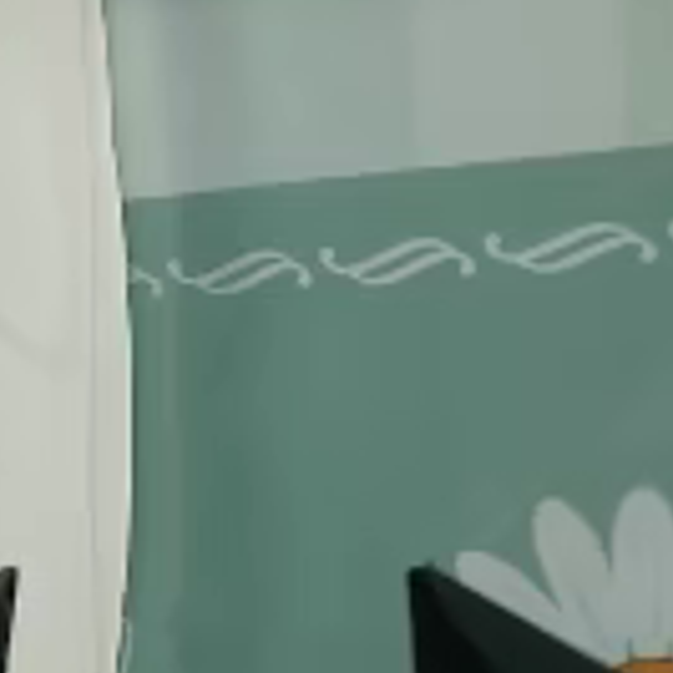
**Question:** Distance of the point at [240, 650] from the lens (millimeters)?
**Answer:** 295 millimeters

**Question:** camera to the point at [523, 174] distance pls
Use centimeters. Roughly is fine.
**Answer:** 24 centimeters

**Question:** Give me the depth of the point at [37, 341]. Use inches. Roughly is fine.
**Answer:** 11 inches

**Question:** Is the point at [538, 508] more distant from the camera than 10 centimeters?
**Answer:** yep

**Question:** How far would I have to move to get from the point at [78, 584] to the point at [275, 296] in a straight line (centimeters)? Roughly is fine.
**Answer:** 10 centimeters

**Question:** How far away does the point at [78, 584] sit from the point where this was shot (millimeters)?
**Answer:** 294 millimeters

